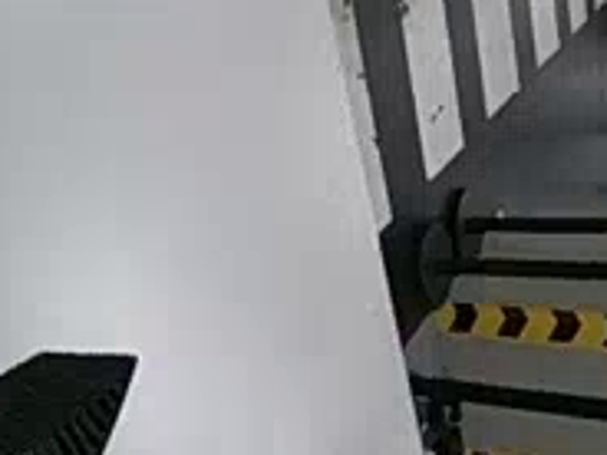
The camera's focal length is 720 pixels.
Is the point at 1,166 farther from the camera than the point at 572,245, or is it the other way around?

The point at 572,245.

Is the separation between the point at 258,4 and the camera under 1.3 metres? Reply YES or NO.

YES.

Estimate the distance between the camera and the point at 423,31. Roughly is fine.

About 2.58 metres.

